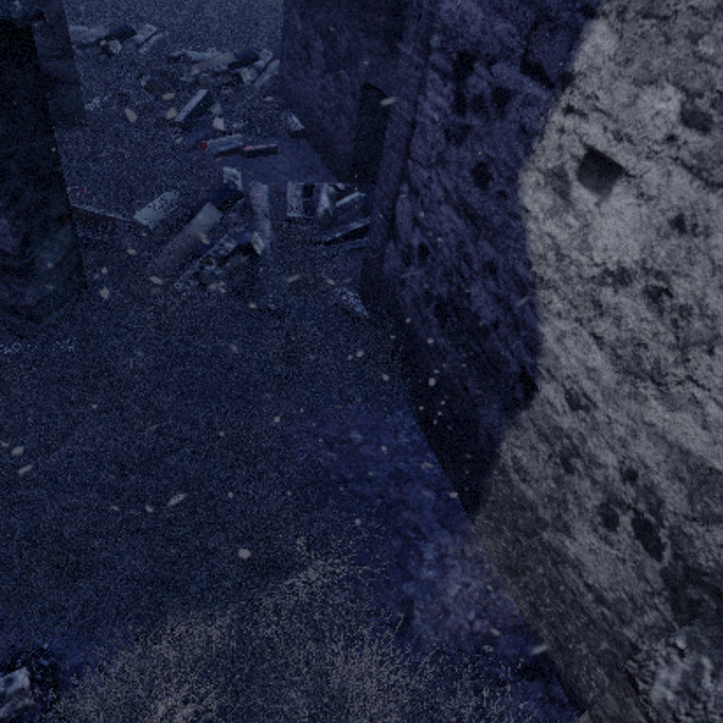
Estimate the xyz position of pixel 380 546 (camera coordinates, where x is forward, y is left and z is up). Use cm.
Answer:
(358, -14, -119)

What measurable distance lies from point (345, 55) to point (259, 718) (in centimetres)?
698

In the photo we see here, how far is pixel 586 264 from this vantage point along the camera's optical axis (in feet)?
8.44

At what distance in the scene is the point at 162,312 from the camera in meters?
4.55

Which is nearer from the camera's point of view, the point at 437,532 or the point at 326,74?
the point at 437,532

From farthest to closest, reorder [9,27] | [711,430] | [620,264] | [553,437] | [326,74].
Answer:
1. [326,74]
2. [9,27]
3. [553,437]
4. [620,264]
5. [711,430]

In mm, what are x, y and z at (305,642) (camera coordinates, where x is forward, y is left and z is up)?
(2805, 269, -1406)

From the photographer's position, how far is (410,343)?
4.47m

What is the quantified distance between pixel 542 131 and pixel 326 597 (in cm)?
271

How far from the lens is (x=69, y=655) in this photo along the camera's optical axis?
9.25 ft

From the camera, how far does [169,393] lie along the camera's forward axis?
148 inches

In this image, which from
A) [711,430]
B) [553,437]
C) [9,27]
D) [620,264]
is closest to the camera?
[711,430]

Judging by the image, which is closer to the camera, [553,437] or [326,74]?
[553,437]

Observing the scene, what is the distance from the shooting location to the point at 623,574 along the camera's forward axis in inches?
99.2

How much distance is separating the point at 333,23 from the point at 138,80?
3079 millimetres

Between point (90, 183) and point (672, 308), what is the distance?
563 centimetres

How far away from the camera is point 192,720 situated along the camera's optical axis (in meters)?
2.54

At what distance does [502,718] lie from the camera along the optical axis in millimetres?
2621

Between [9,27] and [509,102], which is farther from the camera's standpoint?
[9,27]

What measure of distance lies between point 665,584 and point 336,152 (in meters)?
6.84

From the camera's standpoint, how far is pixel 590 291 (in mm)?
2566

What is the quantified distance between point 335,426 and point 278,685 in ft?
6.50

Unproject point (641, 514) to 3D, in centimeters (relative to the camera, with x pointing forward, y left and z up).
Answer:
(239, -125, -68)
